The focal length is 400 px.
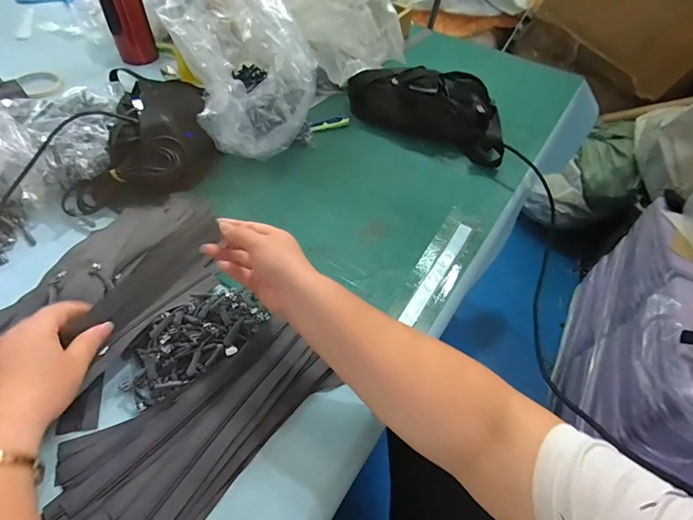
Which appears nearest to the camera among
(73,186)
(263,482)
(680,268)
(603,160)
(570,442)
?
(570,442)

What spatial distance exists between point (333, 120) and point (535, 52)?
1351mm

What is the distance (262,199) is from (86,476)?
401 millimetres

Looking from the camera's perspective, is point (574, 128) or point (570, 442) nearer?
point (570, 442)

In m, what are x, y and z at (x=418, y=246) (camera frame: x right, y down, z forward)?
(0.103, -0.020, 0.565)

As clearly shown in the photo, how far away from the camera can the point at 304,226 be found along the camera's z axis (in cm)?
58.3

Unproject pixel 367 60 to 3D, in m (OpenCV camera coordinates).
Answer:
(0.038, -0.360, 0.714)

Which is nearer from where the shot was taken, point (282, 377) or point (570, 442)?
point (570, 442)

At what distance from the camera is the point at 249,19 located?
599 mm

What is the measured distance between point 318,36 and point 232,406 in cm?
58.3

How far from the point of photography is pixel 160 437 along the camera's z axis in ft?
1.275

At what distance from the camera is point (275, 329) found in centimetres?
46.3

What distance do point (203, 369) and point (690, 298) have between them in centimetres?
109.4

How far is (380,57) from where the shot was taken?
740 mm

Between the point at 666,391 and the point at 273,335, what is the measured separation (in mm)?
742

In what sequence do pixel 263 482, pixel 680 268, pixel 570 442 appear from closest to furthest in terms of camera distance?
1. pixel 570 442
2. pixel 263 482
3. pixel 680 268

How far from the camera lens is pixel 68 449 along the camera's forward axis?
385mm

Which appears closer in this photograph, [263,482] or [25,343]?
[25,343]

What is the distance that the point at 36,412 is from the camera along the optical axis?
0.898 ft

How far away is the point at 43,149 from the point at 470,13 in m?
1.648

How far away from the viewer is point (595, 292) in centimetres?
123.1

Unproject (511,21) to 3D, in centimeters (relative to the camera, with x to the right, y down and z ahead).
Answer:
(67.9, -98.2, 163.4)

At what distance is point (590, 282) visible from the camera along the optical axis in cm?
129.8
